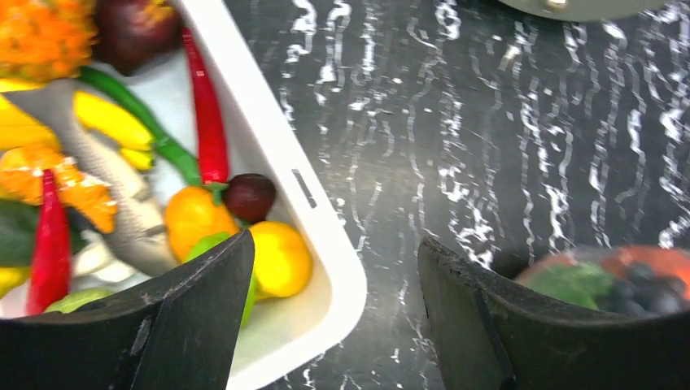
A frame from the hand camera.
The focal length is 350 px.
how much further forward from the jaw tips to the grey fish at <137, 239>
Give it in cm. Around 9.3 cm forward.
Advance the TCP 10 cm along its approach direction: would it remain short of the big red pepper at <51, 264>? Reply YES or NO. NO
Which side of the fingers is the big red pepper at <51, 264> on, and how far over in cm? 23.8 cm left, approximately.
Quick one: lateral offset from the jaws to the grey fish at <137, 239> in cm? Best guess: 18.2 cm left.
